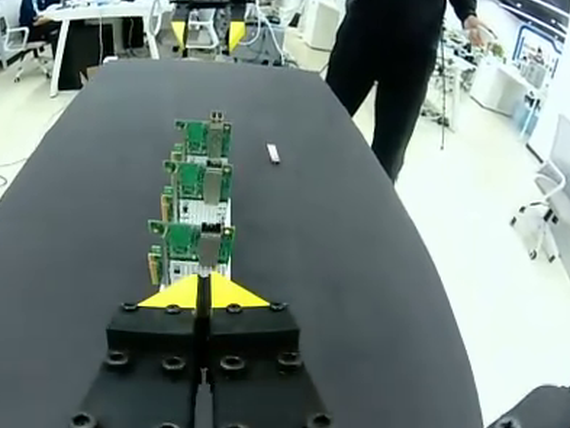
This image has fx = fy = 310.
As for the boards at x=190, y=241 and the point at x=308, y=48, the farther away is the point at x=308, y=48.
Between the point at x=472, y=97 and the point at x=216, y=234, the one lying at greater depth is the point at x=472, y=97.
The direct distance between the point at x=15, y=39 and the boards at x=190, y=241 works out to 3800 millimeters.
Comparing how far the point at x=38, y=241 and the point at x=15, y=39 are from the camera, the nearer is the point at x=38, y=241.
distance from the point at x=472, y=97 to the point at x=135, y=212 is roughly 5097 millimeters
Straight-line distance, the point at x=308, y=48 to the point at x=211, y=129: 4076 millimeters.
